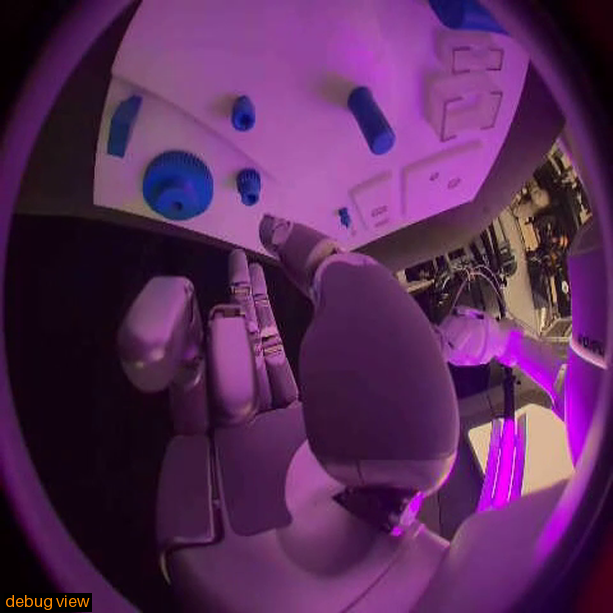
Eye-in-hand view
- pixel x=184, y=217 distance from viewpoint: 0.13 m
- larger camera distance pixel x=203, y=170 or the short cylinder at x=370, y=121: pixel x=203, y=170
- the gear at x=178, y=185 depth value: 0.09 m
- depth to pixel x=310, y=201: 0.18 m
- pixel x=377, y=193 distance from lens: 0.18 m
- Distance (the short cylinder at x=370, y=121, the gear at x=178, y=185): 0.13 m
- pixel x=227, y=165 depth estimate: 0.11 m
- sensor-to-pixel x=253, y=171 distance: 0.13 m
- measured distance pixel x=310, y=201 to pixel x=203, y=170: 0.12 m
